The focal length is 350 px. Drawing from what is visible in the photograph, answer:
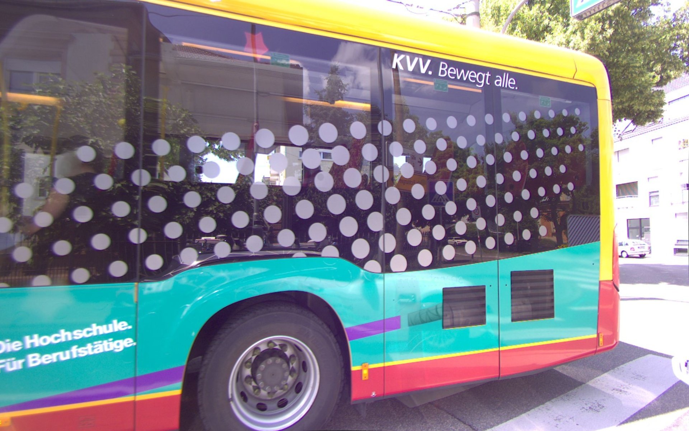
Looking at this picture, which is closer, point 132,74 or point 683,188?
point 132,74

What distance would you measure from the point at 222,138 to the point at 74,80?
220 cm

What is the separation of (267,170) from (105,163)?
3.00 feet

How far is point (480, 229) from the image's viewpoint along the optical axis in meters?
2.77

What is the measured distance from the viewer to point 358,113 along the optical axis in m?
2.54

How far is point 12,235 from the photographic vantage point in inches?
73.3

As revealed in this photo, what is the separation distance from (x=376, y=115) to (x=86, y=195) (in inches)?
74.0

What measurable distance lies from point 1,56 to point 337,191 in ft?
9.81

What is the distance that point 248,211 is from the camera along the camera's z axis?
2.24 metres

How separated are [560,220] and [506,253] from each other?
71cm

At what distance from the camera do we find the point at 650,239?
30148 millimetres

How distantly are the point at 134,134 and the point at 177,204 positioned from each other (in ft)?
1.49

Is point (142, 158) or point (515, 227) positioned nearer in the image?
point (142, 158)

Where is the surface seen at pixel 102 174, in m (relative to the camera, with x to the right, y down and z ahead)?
(-1.35, -0.23, 1.94)

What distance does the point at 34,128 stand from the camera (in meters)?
3.79

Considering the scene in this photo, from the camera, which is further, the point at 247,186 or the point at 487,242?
the point at 487,242

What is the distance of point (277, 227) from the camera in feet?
7.53

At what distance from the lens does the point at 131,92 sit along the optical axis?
2.07 metres

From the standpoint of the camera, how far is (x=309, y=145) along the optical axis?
240 cm

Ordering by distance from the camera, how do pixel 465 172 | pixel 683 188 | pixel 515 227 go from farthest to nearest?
pixel 683 188
pixel 465 172
pixel 515 227

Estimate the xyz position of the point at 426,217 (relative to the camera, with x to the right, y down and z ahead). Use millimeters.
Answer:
(594, -1, 2655)

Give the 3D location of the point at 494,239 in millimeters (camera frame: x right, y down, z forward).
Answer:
(1179, 163, 2828)

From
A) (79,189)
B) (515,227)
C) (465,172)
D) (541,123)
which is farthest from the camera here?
(465,172)
